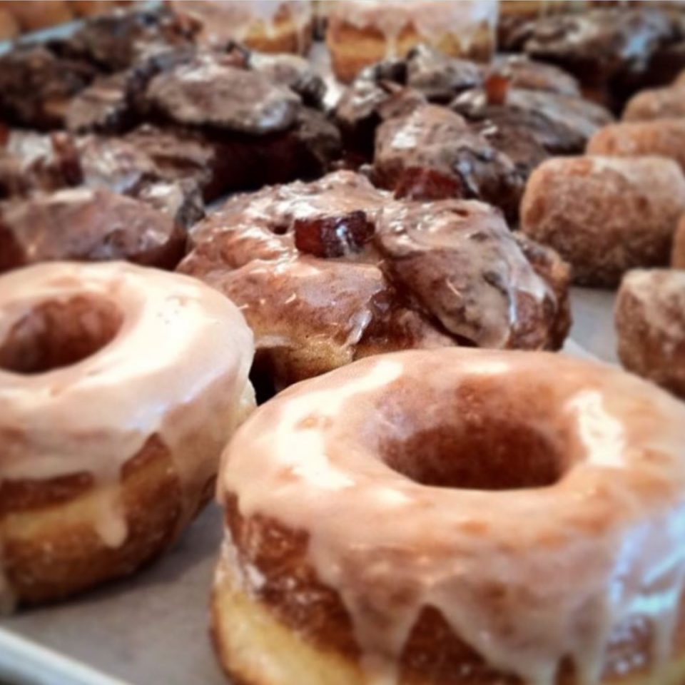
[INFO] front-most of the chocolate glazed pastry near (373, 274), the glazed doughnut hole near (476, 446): glazed doughnut hole
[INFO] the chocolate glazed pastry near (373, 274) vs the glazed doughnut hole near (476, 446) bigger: chocolate glazed pastry
